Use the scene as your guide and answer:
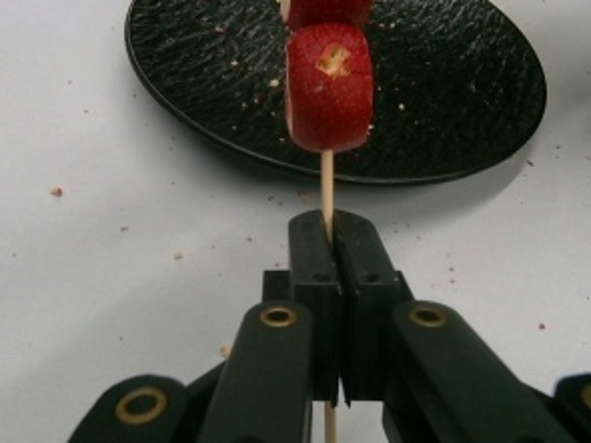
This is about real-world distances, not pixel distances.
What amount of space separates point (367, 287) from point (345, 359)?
0.016m

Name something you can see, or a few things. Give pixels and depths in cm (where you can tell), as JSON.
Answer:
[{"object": "skewer", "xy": [323, 189]}, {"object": "plate", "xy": [461, 93], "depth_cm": 21.9}]

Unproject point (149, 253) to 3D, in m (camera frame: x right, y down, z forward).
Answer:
(-0.053, 0.012, 0.156)

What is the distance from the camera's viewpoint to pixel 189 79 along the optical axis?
0.625ft

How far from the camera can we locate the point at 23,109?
19.1 cm

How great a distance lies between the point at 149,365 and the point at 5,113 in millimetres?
136

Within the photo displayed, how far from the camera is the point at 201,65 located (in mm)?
202

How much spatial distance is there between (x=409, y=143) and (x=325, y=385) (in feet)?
0.441

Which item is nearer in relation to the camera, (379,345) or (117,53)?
(379,345)

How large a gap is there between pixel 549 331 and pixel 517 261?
3.0 centimetres

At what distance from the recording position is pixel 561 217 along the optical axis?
0.637ft

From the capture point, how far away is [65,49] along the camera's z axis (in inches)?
8.61

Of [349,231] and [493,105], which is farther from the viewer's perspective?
[493,105]

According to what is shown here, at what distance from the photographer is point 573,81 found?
0.862ft

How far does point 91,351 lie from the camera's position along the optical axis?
133mm

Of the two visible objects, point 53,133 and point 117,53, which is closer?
point 53,133

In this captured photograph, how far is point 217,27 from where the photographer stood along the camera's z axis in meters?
0.225

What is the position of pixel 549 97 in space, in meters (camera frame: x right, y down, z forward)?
(0.144, -0.071, 0.250)
